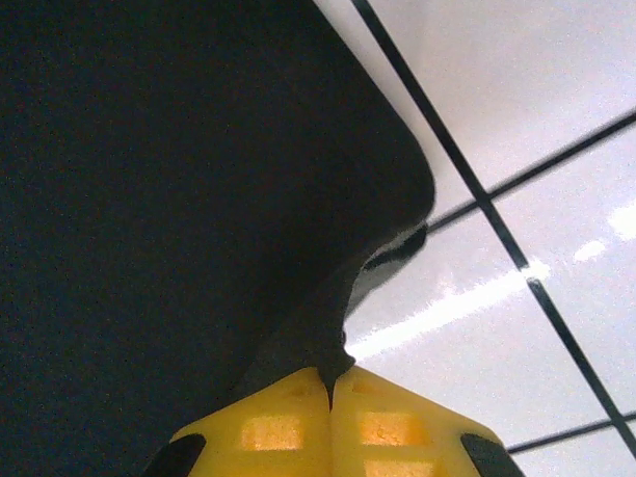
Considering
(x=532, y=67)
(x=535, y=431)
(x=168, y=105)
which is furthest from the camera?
(x=535, y=431)

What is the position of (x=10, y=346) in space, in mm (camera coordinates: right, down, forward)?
(-134, 47, 179)

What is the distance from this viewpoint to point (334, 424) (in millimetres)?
65

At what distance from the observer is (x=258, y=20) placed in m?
0.125

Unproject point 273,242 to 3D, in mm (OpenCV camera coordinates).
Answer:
(-16, 1, 146)

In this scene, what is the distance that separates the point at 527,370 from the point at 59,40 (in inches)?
7.94

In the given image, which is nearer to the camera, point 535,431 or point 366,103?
point 366,103

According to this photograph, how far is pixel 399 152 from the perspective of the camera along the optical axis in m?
0.131

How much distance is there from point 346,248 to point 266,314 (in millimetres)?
40

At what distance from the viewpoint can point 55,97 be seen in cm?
14.3

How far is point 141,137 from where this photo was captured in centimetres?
14.2

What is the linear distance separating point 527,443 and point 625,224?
0.313 feet

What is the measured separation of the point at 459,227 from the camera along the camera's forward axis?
137 millimetres

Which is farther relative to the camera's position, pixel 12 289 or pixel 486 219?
pixel 12 289

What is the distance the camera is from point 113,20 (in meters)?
0.132

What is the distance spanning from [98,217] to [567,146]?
0.532 feet

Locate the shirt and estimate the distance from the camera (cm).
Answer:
(146, 193), 14.8 cm

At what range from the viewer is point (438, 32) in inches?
4.68
